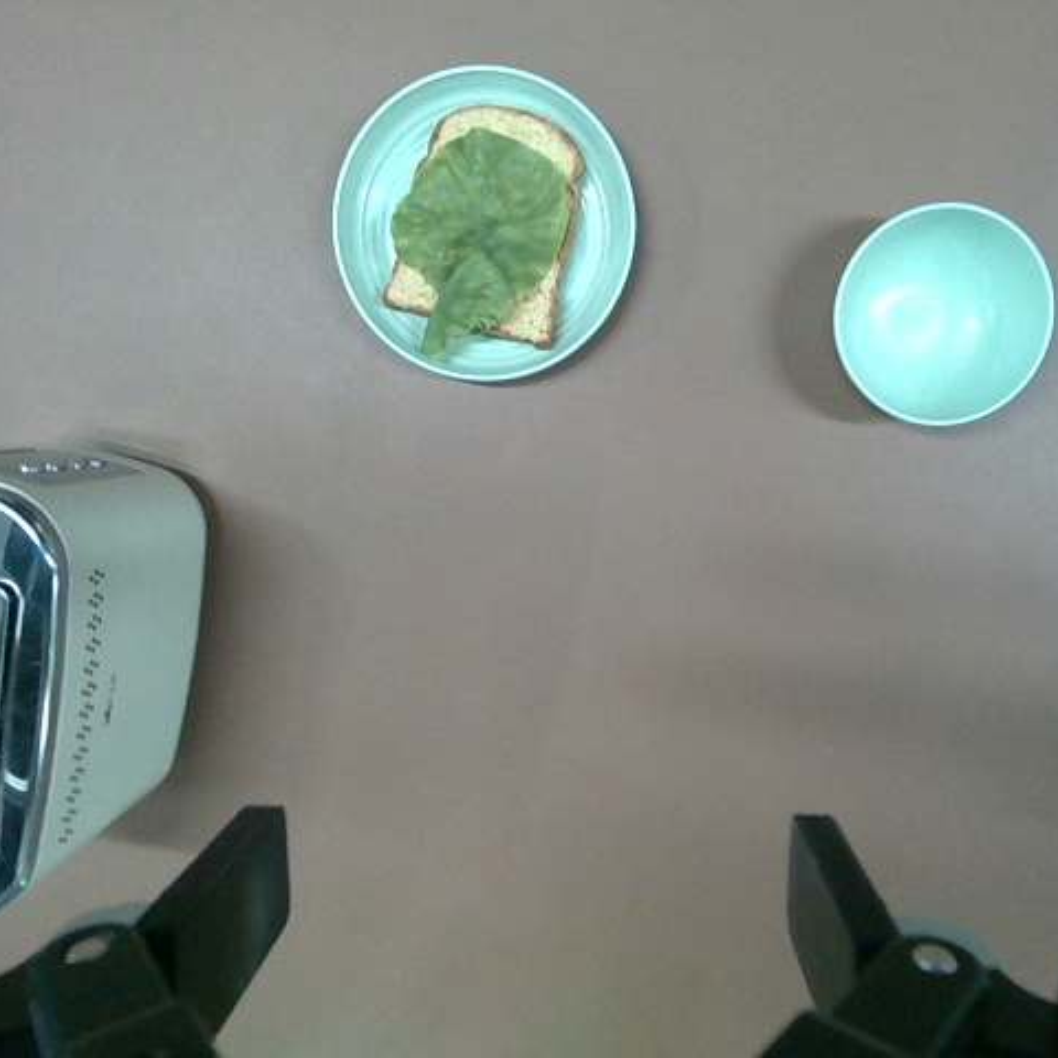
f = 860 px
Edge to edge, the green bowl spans 13.3 cm.
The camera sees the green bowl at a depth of 56.5 cm.
